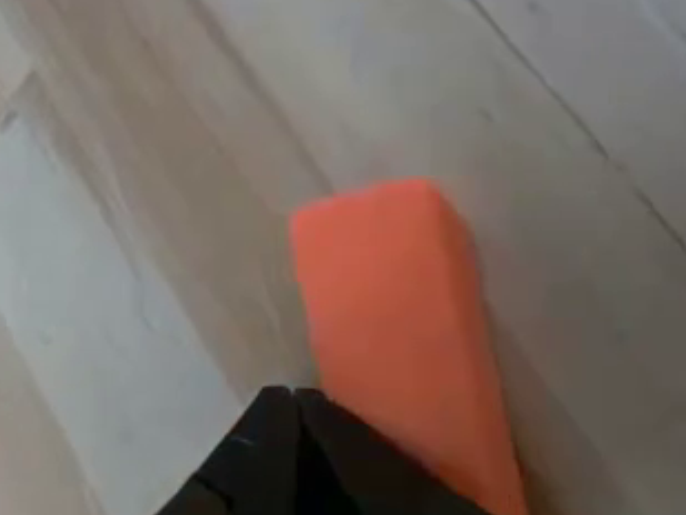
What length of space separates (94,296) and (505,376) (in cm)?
7.7

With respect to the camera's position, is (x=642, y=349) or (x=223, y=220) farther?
(x=223, y=220)

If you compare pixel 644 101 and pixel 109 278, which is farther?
pixel 109 278

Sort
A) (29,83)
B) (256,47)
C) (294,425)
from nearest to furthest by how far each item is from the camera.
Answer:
(294,425) → (256,47) → (29,83)

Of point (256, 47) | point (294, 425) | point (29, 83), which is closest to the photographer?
point (294, 425)

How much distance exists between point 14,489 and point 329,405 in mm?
95

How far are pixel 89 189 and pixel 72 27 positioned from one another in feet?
0.099

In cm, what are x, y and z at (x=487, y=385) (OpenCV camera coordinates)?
(1.9, 1.7, 9.9)

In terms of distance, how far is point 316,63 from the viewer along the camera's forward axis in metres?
0.110

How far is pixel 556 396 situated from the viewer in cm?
10.0

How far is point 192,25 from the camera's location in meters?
0.119

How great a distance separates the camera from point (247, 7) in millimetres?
114

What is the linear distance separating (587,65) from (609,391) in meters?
0.041

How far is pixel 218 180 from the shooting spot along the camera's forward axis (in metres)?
0.120

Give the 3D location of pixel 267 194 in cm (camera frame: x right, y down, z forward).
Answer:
(-1.2, -1.0, 11.6)

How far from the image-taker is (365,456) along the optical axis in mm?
80

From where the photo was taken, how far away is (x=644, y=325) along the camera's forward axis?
0.311 feet

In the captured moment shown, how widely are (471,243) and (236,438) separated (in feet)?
0.139

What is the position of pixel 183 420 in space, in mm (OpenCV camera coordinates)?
(-29, 30, 127)

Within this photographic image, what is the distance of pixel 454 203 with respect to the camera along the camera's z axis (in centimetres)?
10.3

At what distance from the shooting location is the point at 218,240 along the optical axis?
0.396ft

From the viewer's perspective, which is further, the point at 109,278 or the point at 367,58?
the point at 109,278

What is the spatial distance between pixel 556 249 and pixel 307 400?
38mm
